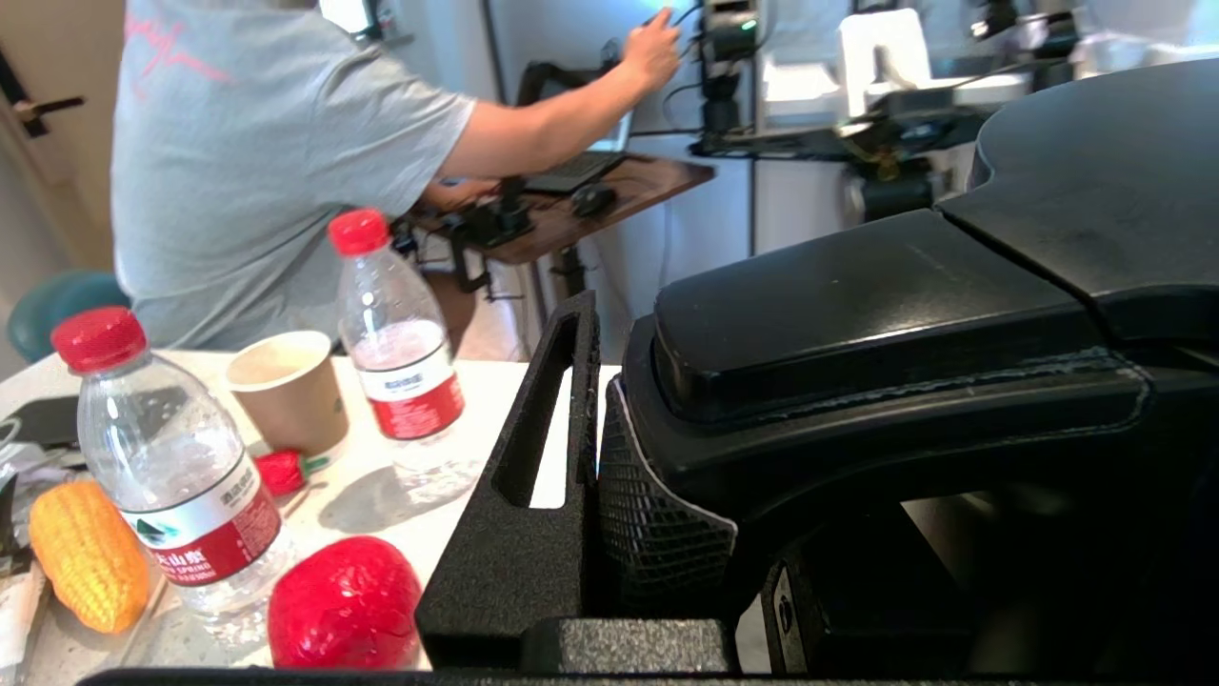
Question: The red round fruit @ column 345, row 598 — depth?
Answer: 31.6 cm

Question: Taking depth into account, what's the distance between the tan paper cup @ column 281, row 379 and the red round fruit @ column 345, row 598?
Answer: 20.2 cm

Question: Tell me the actual length of the tan paper cup.
Answer: 9.5 cm

Question: Checking: how far is the tan paper cup from my camera right now?
Answer: 45.2 cm

